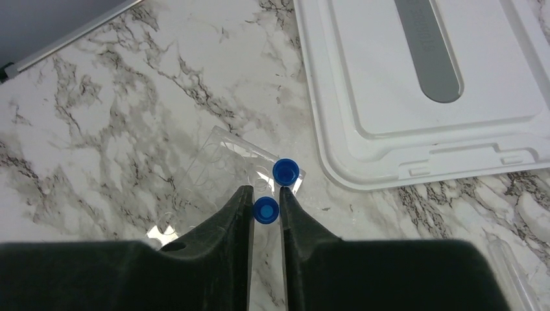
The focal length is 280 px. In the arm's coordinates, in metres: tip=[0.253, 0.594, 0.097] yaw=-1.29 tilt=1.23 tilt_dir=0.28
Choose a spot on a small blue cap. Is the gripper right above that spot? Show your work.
Small blue cap: at (285, 168)
Where the gripper would land: (271, 215)
Error right in the picture ≈ 0.010 m
Error up in the picture ≈ 0.010 m
Picture right, in the arm's axes = (cos(yaw), sin(yaw)) = (cos(-1.29), sin(-1.29)) = (0.277, -0.961)
Picture up, in the arm's axes = (-sin(yaw), cos(yaw)) = (0.961, 0.277)
Move = error right * picture right + error up * picture up = 0.010 * (0.277, -0.961) + 0.010 * (0.961, 0.277) = (0.012, -0.007) m
Target = tip + move = (0.253, 0.594) + (0.012, -0.007) = (0.265, 0.587) m
Length of the move = sqrt(0.012^2 + (-0.007)^2) = 0.014 m
Lined up (within 0.02 m)? 0.014 < 0.02, so yes
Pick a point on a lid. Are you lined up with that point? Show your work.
Lid: at (429, 83)
Where the gripper would land: (271, 215)
Error right in the picture ≈ 0.133 m
Error up in the picture ≈ 0.103 m
Picture right, in the arm's axes = (cos(yaw), sin(yaw)) = (cos(-1.29), sin(-1.29)) = (0.277, -0.961)
Picture up, in the arm's axes = (-sin(yaw), cos(yaw)) = (0.961, 0.277)
Move = error right * picture right + error up * picture up = 0.133 * (0.277, -0.961) + 0.103 * (0.961, 0.277) = (0.136, -0.099) m
Target = tip + move = (0.253, 0.594) + (0.136, -0.099) = (0.389, 0.495) m
Length of the move = sqrt(0.136^2 + (-0.099)^2) = 0.168 m
Lined up (within 0.02 m)? 0.168 >= 0.02, so no
